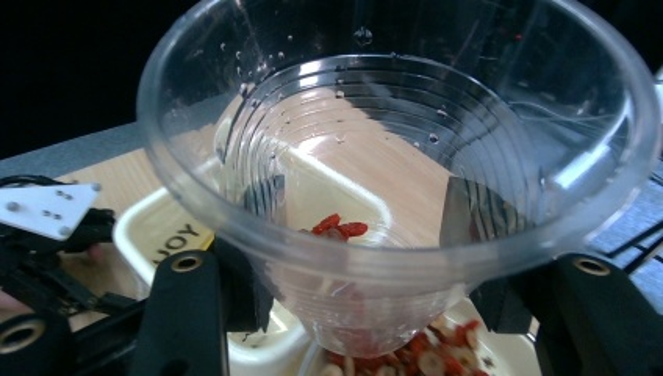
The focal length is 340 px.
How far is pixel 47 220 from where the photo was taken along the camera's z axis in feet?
0.88

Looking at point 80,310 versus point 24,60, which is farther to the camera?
point 24,60

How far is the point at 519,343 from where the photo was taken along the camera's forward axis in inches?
8.67

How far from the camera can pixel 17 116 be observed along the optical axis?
1244mm

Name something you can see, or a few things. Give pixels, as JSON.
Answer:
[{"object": "clear cup", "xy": [391, 157]}]

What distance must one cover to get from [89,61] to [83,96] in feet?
0.49

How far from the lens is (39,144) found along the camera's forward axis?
1348 millimetres

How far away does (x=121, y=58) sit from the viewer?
4.251 ft

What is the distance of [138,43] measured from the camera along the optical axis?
4.237ft

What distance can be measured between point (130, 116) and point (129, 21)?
414mm

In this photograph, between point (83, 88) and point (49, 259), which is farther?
point (83, 88)

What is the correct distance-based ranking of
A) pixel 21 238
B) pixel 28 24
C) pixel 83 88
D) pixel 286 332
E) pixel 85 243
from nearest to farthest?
pixel 286 332
pixel 21 238
pixel 85 243
pixel 28 24
pixel 83 88

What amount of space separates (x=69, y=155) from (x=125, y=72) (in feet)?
1.33

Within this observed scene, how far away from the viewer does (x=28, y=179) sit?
0.27 meters

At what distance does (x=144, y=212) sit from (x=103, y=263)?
0.594 ft

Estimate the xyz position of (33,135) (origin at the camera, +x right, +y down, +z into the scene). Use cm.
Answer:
(-115.8, -20.3, 131.4)

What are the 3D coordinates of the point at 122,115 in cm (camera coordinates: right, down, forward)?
(-89.5, -31.1, 145.2)

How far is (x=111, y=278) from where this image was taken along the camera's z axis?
36.1cm
